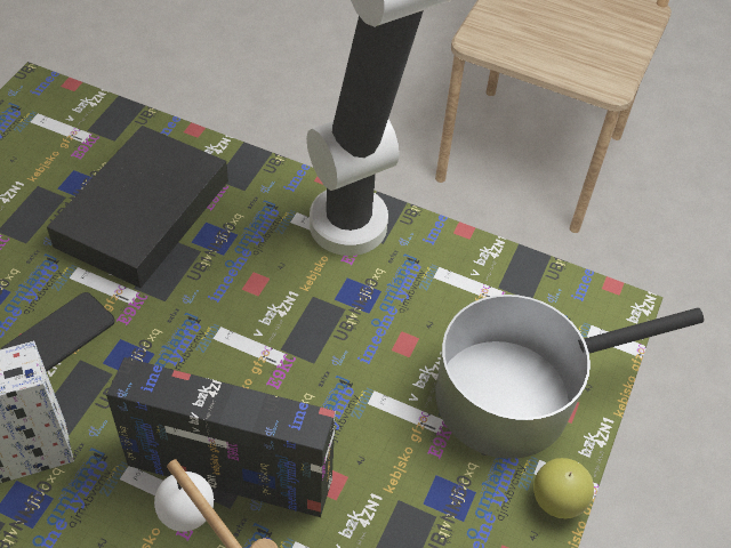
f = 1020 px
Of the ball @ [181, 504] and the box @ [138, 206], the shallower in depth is the ball.
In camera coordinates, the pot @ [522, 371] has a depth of 4.9 ft.
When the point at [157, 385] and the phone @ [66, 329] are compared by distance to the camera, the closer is the point at [157, 385].
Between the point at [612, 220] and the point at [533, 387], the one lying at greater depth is the point at [612, 220].
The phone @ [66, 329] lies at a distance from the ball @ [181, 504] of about 1.5 ft.
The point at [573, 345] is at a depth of 4.7 ft.
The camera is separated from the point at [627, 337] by 4.6 ft.
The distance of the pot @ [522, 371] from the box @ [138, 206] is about 2.1 ft.
